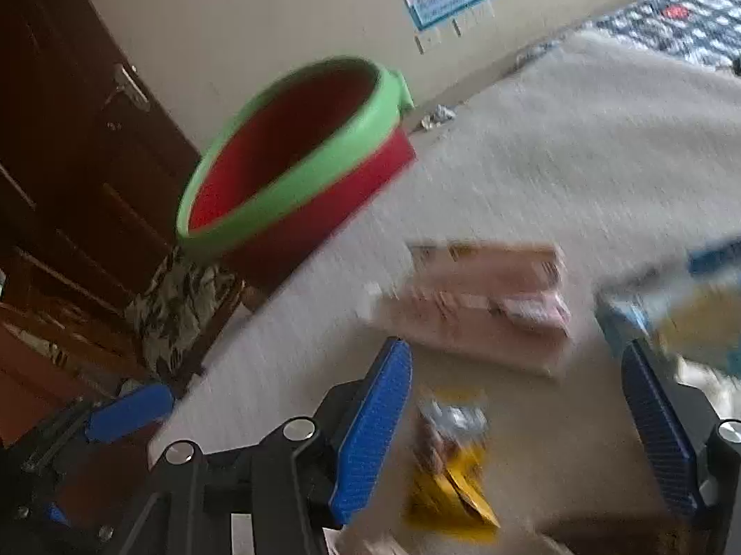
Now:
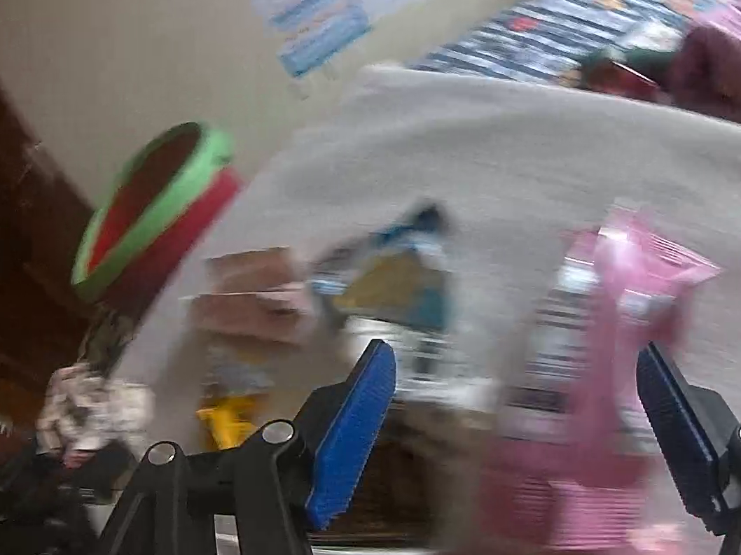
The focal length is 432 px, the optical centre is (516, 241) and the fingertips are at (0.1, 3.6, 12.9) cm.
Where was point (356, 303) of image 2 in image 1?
[668, 339]
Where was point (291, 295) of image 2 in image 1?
[555, 314]
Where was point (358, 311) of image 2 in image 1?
[671, 349]
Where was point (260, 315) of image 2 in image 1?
[501, 333]
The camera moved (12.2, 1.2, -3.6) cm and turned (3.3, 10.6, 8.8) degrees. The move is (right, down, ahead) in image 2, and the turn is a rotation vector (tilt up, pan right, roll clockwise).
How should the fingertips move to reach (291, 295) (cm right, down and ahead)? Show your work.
Same point in image 1: (555, 314)
Lens distortion: too large to triangulate
Depth: about 23.7 cm
Right of the camera: about -13.8 cm
Down from the camera: about 3.3 cm
From the fingertips = (right, down, depth) - fingertips = (-13.8, 3.3, 23.7) - (0.1, 3.6, 12.9) = (-13.9, -0.3, 10.8) cm
Is that point where the fingertips would close? no
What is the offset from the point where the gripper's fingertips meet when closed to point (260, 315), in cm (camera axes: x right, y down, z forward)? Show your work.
Same point in image 1: (501, 333)
Lens distortion: too large to triangulate
Depth: about 23.1 cm
Right of the camera: about -15.9 cm
Down from the camera: about 4.6 cm
From the fingertips = (right, down, depth) - fingertips = (-15.9, 4.6, 23.1) - (0.1, 3.6, 12.9) = (-16.0, 1.0, 10.2) cm
Is that point where the fingertips would close? no
